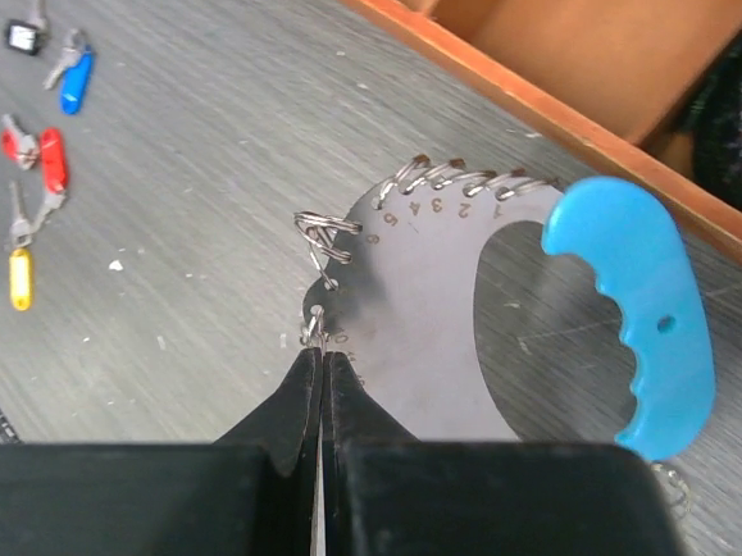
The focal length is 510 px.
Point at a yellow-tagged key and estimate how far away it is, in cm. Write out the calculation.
Pixel: (19, 258)
Endpoints: (19, 249), (22, 310)
Size in pixels = √((22 − 19)² + (310 − 249)²) = 61 px
Real size ≈ 4.9 cm
Depth = focal length × real size ÷ size in pixels = 510 × 4.9 ÷ 61 = 41.0 cm
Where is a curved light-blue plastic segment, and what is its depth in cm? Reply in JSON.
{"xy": [606, 222], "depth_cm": 14.3}
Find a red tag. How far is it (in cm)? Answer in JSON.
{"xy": [53, 160], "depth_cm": 36.1}
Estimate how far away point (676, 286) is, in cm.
15.0
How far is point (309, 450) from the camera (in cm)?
7.8
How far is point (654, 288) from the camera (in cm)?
15.1
